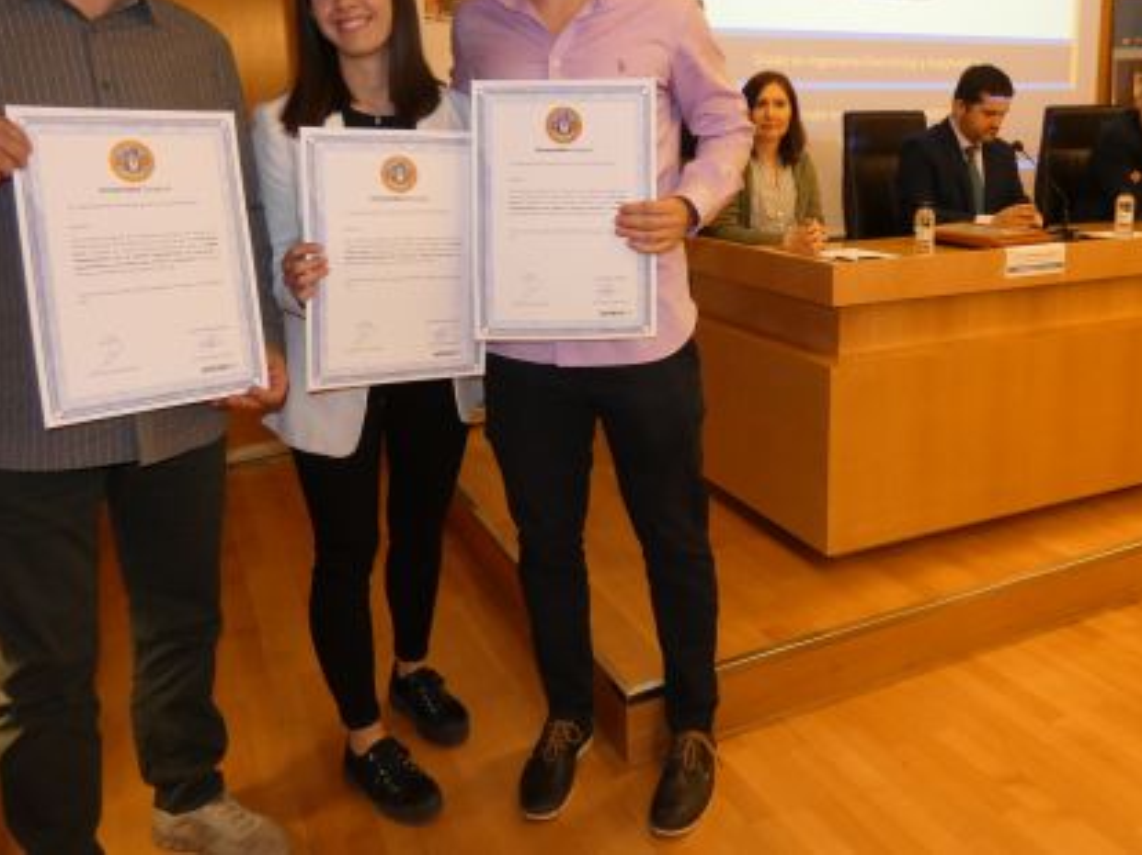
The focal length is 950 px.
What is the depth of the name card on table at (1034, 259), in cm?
237.9
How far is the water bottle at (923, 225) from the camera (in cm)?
239.6
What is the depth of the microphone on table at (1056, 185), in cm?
263.4
